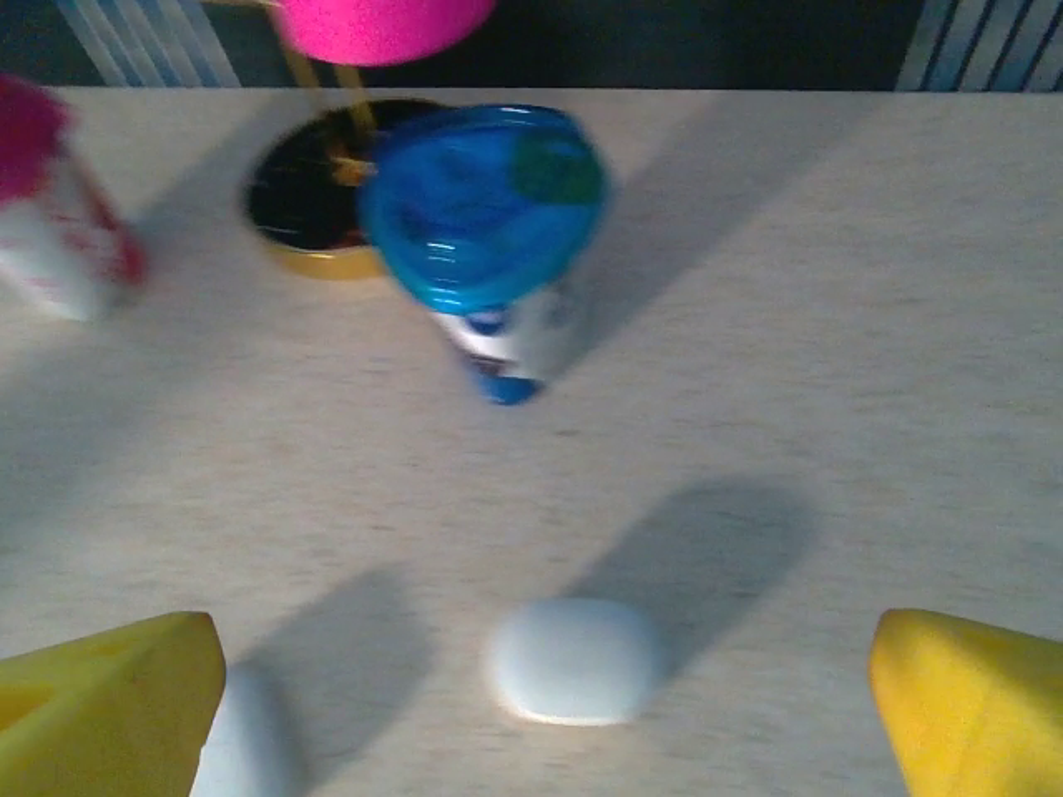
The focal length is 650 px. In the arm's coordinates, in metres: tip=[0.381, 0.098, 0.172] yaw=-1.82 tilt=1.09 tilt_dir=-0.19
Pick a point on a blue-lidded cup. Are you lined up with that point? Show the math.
Blue-lidded cup: at (485, 195)
Going straight down, the gripper lands at: (595, 778)
Gap right in the picture ~ -0.026 m
Gap up in the picture ~ 0.183 m
Picture right, in the arm's axes = (cos(yaw), sin(yaw)) = (cos(-1.82), sin(-1.82)) = (-0.247, -0.969)
Picture up, in the arm's axes = (-sin(yaw), cos(yaw)) = (0.969, -0.247)
Move = gap right * picture right + gap up * picture up = -0.026 * (-0.247, -0.969) + 0.183 * (0.969, -0.247) = (0.184, -0.020) m
New position = tip + move = (0.381, 0.098) + (0.184, -0.020) = (0.565, 0.078) m
Length of the move = sqrt(0.184**2 + (-0.020)**2) = 0.185 m
Lined up (within 0.02 m)? 0.185 >= 0.02, so no
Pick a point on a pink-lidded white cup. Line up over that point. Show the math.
Pink-lidded white cup: at (72, 261)
Going straight down, the gripper lands at: (595, 778)
Gap right in the picture ~ -0.266 m
Gap up in the picture ~ 0.243 m
Picture right, in the arm's axes = (cos(yaw), sin(yaw)) = (cos(-1.82), sin(-1.82)) = (-0.247, -0.969)
Picture up, in the arm's axes = (-sin(yaw), cos(yaw)) = (0.969, -0.247)
Move = gap right * picture right + gap up * picture up = -0.266 * (-0.247, -0.969) + 0.243 * (0.969, -0.247) = (0.301, 0.198) m
New position = tip + move = (0.381, 0.098) + (0.301, 0.198) = (0.682, 0.296) m
Length of the move = sqrt(0.301**2 + 0.198**2) = 0.360 m
Already lined up (within 0.02 m)? 0.360 >= 0.02, so no
